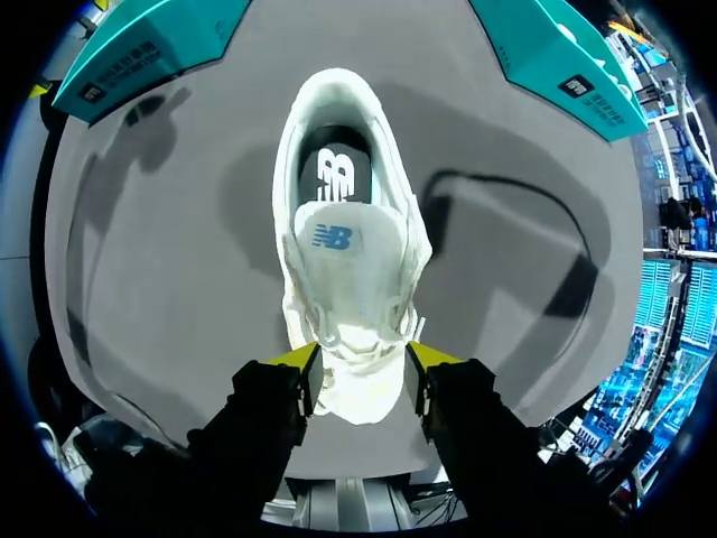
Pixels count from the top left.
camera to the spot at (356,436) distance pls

24.2 cm.

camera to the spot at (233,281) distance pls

21.7 cm.

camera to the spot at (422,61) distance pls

22.1 cm.

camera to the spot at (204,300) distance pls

21.4 cm.

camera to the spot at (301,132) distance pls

13.7 cm.

